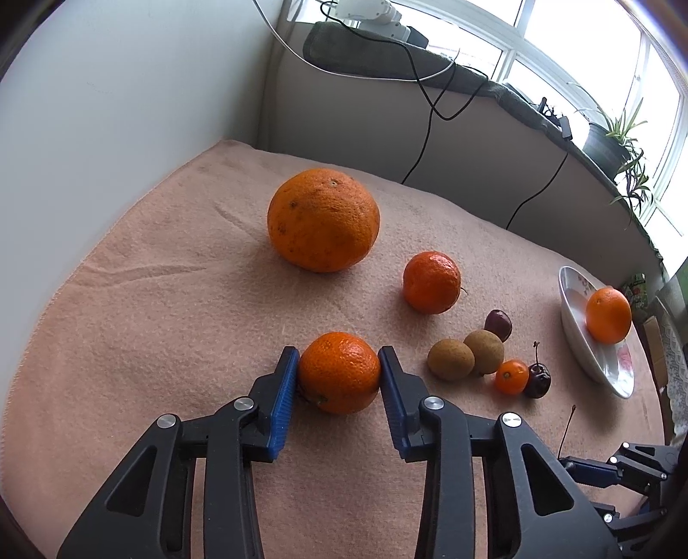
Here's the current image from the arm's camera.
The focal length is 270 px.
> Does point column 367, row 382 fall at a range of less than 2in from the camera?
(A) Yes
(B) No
B
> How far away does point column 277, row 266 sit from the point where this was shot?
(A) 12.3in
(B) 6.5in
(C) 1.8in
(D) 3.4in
B
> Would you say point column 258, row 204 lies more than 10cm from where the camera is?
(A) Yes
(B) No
A
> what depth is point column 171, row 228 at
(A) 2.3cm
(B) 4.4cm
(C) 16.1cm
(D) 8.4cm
C
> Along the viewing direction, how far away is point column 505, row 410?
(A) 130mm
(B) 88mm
A
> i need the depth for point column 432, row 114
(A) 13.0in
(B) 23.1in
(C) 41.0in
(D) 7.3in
A
